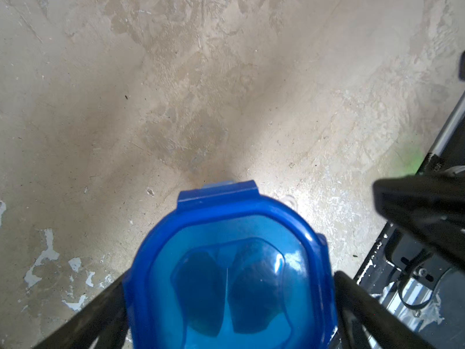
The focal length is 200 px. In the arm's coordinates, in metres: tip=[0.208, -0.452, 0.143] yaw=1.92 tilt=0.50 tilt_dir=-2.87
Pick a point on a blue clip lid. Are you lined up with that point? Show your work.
Blue clip lid: at (229, 279)
Going straight down, the gripper lands at: (234, 283)
Gap right in the image ≈ -0.003 m
Gap up in the image ≈ 0.010 m
Image right, in the arm's axes = (cos(yaw), sin(yaw)) = (cos(1.92), sin(1.92)) = (-0.342, 0.940)
Image up, in the arm's axes = (-sin(yaw), cos(yaw)) = (-0.940, -0.342)
Move = gap right × image right + gap up × image up = -0.003 × (-0.342, 0.940) + 0.010 × (-0.940, -0.342) = (-0.008, -0.006) m
Goal = tip + move = (0.208, -0.452) + (-0.008, -0.006) = (0.200, -0.458) m
Length of the move = √((-0.008)² + (-0.006)²) = 0.010 m
Lined up (within 0.02 m)? 0.010 < 0.02, so yes
